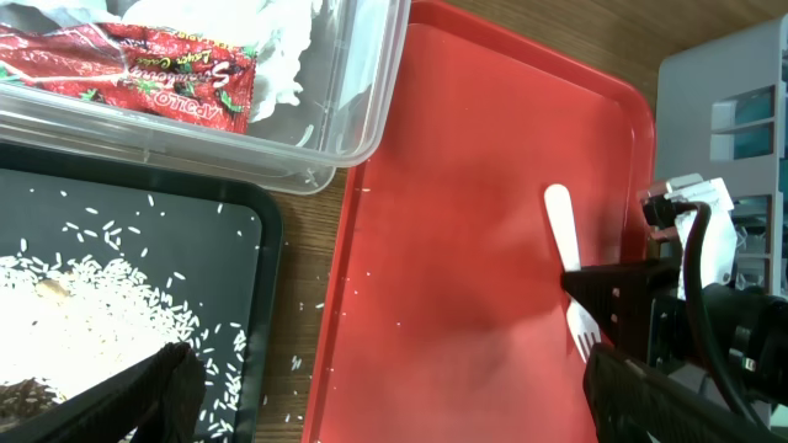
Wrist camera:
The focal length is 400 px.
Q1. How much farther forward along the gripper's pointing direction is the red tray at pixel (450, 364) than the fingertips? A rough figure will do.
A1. 16 centimetres.

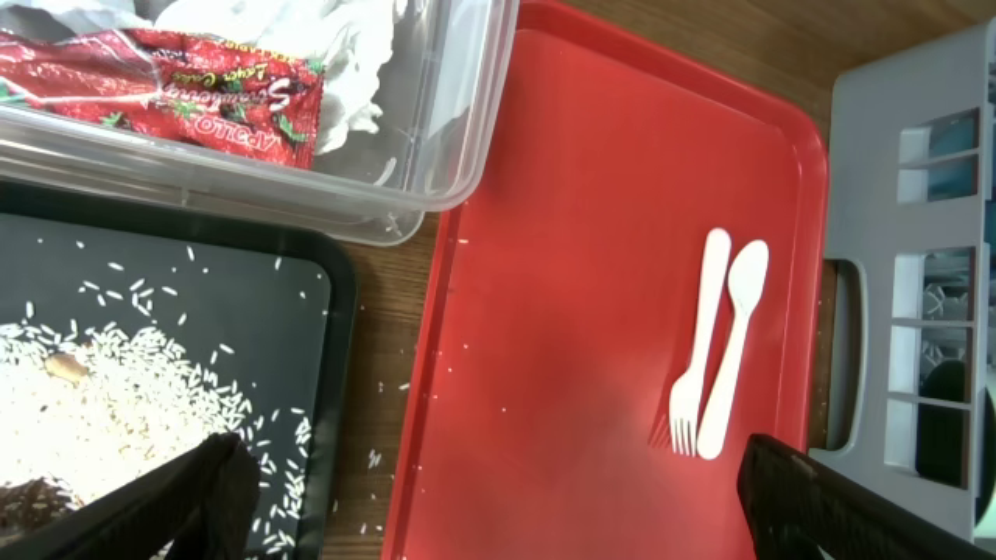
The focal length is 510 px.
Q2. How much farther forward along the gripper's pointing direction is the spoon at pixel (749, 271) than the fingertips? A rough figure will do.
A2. 26 centimetres.

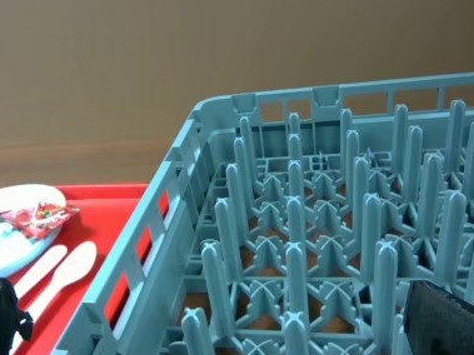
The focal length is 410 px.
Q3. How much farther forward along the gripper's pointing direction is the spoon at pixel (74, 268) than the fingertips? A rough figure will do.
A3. 23 centimetres.

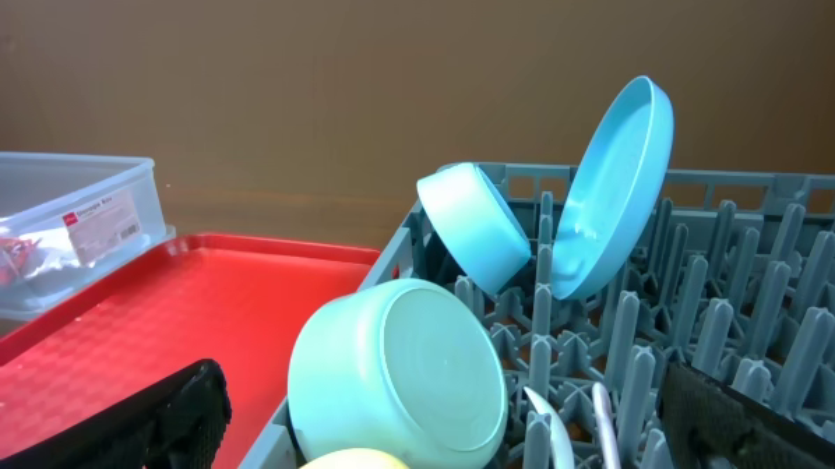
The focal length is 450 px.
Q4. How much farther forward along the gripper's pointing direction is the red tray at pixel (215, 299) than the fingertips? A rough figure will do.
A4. 30 centimetres.

